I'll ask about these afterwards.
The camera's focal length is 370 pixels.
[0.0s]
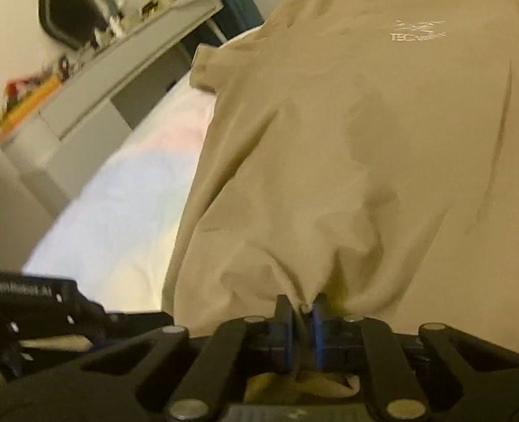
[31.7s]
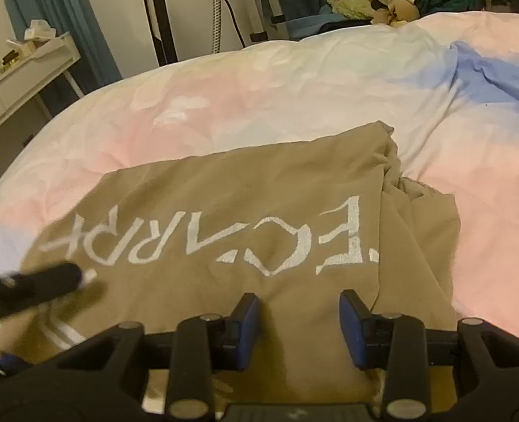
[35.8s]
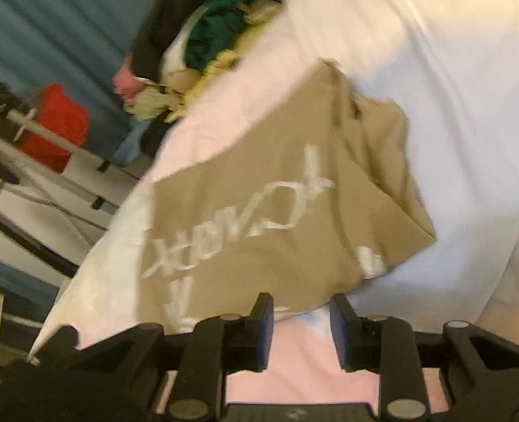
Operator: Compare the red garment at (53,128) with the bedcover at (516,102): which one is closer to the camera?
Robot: The bedcover
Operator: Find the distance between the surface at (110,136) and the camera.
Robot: Approximately 141.0 cm
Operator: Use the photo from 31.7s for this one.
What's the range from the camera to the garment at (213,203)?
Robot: Approximately 21.1 cm
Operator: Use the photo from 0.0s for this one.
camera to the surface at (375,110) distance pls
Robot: Approximately 28.1 cm
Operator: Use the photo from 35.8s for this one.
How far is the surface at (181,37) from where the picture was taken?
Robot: Approximately 96.3 cm
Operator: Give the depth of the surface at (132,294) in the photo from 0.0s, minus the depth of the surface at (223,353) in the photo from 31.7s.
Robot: 20.1 cm
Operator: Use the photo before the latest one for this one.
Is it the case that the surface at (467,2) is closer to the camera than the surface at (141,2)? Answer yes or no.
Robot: Yes
